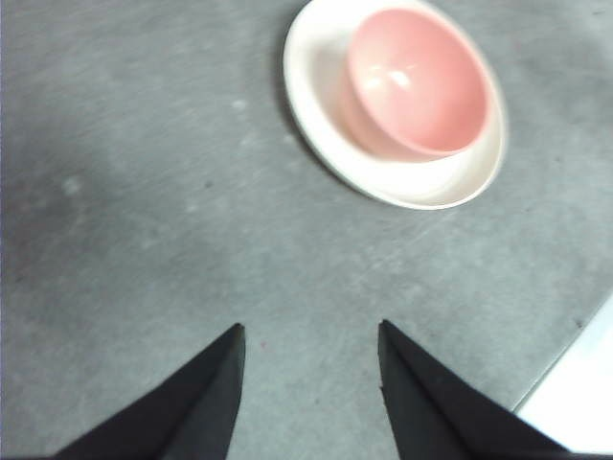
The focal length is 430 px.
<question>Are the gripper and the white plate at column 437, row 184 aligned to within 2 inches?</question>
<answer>No</answer>
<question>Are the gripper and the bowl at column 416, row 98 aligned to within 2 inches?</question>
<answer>No</answer>
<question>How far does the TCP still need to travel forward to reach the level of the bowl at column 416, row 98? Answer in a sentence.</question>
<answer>The forward offset of the bowl at column 416, row 98 from the gripper's fingertips along the gripper's pointing direction is 28.9 centimetres.</answer>
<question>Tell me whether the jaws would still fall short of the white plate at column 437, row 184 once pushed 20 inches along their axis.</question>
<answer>No</answer>
